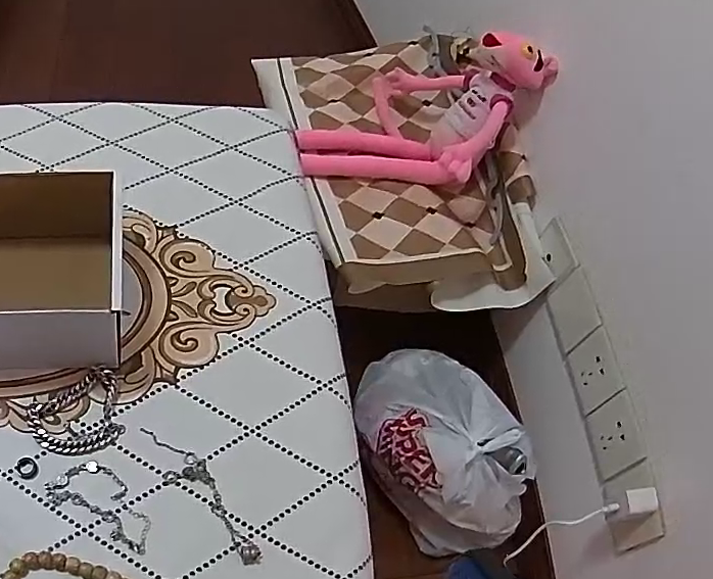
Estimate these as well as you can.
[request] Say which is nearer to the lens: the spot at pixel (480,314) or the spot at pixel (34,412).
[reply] the spot at pixel (34,412)
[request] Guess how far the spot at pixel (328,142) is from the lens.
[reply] 0.929 m
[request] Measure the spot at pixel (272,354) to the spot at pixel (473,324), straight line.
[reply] 0.653 m
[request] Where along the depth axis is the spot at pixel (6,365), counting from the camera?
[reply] 0.369 m
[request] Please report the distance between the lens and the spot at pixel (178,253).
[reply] 0.472 m
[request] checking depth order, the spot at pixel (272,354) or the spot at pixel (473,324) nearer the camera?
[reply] the spot at pixel (272,354)
